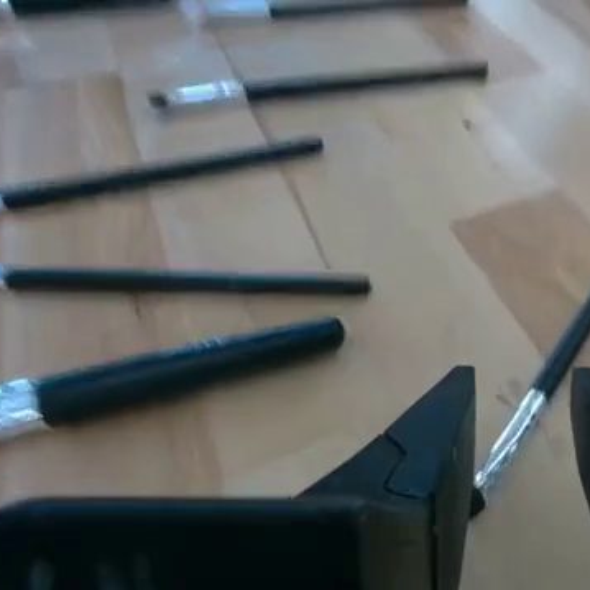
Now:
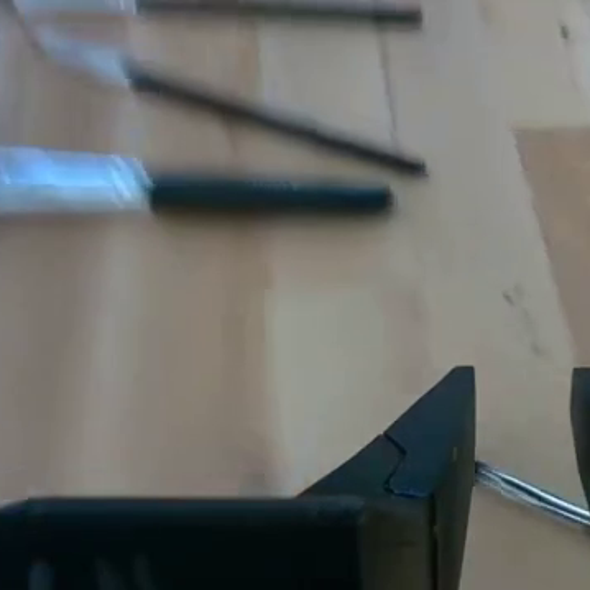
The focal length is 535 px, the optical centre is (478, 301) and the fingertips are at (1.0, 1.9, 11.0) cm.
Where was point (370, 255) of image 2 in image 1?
[329, 395]
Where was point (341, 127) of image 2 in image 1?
[265, 269]
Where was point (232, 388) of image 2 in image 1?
out of view
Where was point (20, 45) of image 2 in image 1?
out of view
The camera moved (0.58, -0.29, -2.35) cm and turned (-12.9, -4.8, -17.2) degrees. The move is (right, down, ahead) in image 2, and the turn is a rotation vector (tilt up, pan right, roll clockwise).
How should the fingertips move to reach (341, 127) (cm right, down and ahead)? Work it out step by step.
In image 1: (265, 269)
Lens distortion: small
With the camera's turn undone = (265, 269) rotated by (12.9, 4.8, 17.2) degrees = (343, 91)
Disparity in y = 91 - 127 = -36 px
Pixels from centre = 91 - 301 = -210 px
Depth = (focal length * move down - pixels from centre * move ahead) / disparity = (535 * (-0.29) - (-210) * (-2.35)) / (-36) = (-155.15 - 493.5) / (-36) = -648.65 / (-36) = 18.0 cm
Right of the camera = (x - centre x) * depth / focal length = (341 - 478) * 18.0 / 535 = -4.6 cm
Down from the camera = (y - centre y) * depth / focal length = (127 - 301) * 18.0 / 535 = -5.9 cm
From the fingertips = (right, down, depth) - fingertips = (-4.6, -5.9, 18.0) - (1.0, 1.9, 11.0) = (-5.6, -7.8, 7.0) cm
Between the fingers? no
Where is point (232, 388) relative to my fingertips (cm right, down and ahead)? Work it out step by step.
In image 1: out of view, so can't triangulate
Depth by eye ~ 14.6 cm
Right of the camera = (x - centre x) * depth / focal length = (232 - 478) * 14.6 / 535 = -6.7 cm
Down from the camera = (y - centre y) * depth / focal length = (388 - 301) * 14.6 / 535 = 2.4 cm
From the fingertips = (right, down, depth) - fingertips = (-6.7, 2.4, 14.6) - (1.0, 1.9, 11.0) = (-7.7, 0.5, 3.6) cm
Between the fingers? no
